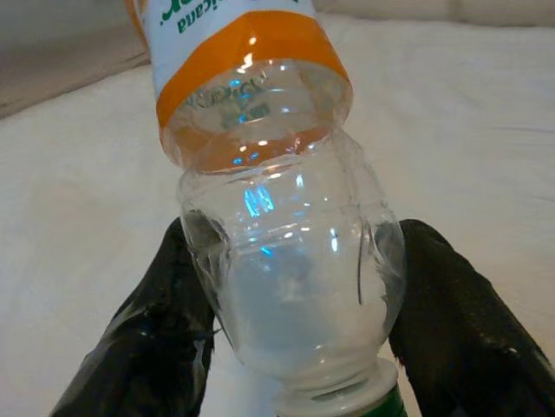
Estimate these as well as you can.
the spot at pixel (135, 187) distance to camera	0.343 meters.
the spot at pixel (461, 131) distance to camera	0.399 meters.
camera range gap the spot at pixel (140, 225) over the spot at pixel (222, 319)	0.222 meters.
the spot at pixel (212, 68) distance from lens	0.071 meters.
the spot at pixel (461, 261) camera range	0.073 meters.
